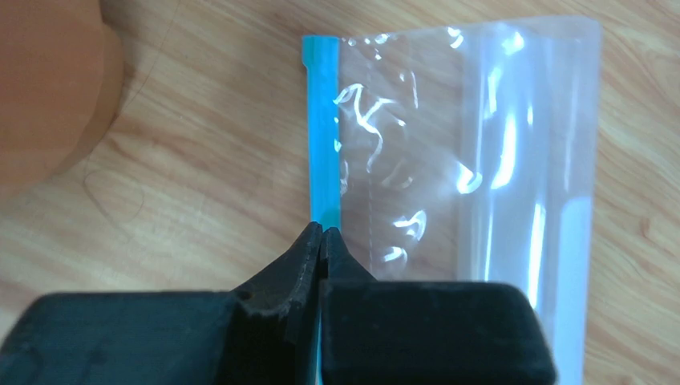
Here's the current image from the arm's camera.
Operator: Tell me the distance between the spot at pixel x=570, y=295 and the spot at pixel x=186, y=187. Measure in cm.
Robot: 19.5
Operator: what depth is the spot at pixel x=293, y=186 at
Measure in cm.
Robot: 16.1
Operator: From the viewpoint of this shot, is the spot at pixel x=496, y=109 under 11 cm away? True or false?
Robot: false
